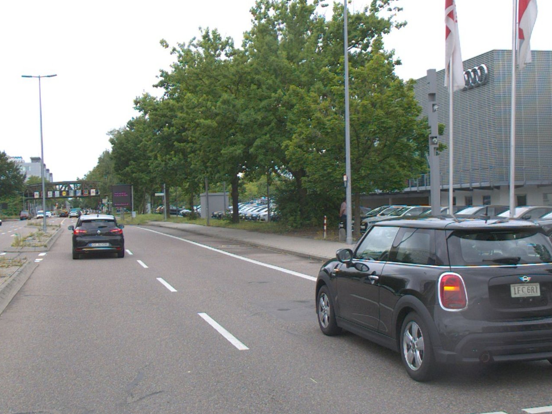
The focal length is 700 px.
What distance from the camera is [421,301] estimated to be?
6218mm

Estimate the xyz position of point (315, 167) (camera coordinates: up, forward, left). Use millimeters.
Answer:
(1529, 28054, -1586)

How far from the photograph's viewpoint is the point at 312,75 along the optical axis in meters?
33.2

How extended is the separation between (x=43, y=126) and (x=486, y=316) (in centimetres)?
4588

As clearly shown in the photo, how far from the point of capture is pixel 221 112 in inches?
1306

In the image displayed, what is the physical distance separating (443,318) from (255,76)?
31437 mm

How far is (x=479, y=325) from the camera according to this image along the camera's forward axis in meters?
5.61

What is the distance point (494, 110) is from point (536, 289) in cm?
4775

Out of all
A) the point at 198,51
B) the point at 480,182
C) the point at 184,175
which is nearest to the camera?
the point at 198,51

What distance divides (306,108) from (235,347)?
20297 mm

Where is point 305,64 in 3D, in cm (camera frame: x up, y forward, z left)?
(671, 3443, -144)

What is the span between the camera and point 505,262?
6.68 m

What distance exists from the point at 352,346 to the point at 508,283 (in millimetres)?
2621

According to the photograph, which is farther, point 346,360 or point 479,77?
point 479,77

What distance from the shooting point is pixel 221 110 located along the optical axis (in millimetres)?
33156

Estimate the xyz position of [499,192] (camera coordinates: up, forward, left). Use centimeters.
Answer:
(103, 5091, -1618)

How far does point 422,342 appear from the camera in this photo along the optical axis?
20.1 feet

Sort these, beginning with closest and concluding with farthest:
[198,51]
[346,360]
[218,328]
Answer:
1. [346,360]
2. [218,328]
3. [198,51]

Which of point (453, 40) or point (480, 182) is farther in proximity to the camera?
point (480, 182)

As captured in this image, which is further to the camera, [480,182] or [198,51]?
[480,182]

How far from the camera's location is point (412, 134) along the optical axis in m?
28.2

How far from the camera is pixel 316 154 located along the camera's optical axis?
107 feet

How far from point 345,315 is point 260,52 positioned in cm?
2907
